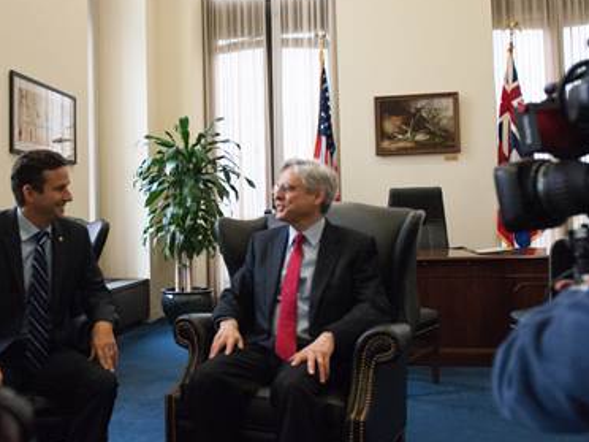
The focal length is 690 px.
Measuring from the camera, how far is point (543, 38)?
6.82 meters

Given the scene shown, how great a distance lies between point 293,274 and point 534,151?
146 centimetres

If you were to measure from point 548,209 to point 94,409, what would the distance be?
172 cm

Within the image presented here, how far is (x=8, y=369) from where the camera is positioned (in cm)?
234

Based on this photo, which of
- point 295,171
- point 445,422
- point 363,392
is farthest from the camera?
point 445,422

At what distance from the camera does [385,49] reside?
21.8 feet

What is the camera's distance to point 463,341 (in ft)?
14.5

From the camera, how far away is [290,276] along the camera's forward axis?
2.58 meters

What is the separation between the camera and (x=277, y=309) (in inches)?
102

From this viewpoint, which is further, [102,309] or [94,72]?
[94,72]

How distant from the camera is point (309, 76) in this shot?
22.6ft

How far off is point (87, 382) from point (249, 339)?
614 mm

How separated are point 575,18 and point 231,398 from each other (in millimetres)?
5910

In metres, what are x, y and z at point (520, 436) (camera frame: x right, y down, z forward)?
(0.98, 0.94, 3.19)

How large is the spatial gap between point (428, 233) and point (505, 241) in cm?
88

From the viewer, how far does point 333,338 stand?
2324 mm

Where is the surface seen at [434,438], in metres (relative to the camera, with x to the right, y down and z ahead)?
(0.61, 0.96, 3.19)

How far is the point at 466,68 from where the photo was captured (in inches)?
259

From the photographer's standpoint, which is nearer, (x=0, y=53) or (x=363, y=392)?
(x=363, y=392)

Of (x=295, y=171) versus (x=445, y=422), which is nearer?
(x=295, y=171)

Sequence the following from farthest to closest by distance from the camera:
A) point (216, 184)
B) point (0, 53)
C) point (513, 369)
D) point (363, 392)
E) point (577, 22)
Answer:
1. point (577, 22)
2. point (216, 184)
3. point (0, 53)
4. point (363, 392)
5. point (513, 369)

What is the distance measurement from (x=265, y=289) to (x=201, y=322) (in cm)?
27

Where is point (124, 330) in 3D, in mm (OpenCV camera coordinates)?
(-1423, 913, 5694)
